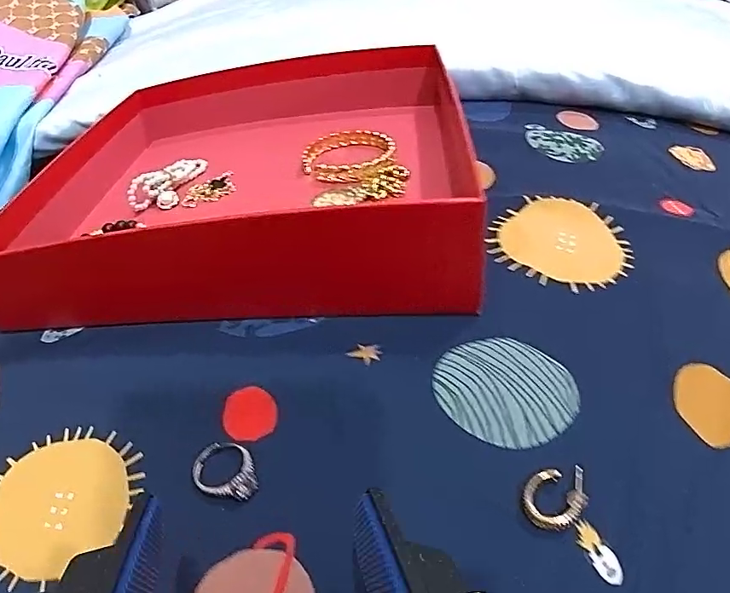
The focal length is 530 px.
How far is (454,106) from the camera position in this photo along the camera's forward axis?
0.253m

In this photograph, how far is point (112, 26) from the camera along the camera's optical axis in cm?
67.5

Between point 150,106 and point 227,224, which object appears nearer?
point 227,224

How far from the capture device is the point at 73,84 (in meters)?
0.506

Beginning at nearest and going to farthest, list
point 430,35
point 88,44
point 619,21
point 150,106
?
point 150,106 → point 430,35 → point 619,21 → point 88,44

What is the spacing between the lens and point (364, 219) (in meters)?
0.177

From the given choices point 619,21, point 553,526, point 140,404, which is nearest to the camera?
point 553,526

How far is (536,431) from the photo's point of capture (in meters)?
0.159

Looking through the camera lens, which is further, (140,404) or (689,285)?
(689,285)

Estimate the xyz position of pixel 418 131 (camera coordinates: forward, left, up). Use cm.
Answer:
(34.2, -3.8, 11.0)

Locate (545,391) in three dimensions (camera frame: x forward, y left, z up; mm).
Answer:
(171, -62, -30)

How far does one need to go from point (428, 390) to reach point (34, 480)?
0.148 meters

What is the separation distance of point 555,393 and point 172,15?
912 mm

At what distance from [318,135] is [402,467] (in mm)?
264

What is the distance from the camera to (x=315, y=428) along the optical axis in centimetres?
16.7

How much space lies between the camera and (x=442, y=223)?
176 millimetres

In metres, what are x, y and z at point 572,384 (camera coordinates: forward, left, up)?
(0.172, -0.073, -0.028)

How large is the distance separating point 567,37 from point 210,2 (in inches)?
26.60

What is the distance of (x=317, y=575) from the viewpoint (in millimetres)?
129

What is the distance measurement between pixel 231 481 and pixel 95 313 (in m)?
0.113

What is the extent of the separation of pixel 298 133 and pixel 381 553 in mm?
321

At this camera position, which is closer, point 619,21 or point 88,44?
point 619,21

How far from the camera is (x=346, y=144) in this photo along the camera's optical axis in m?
0.333
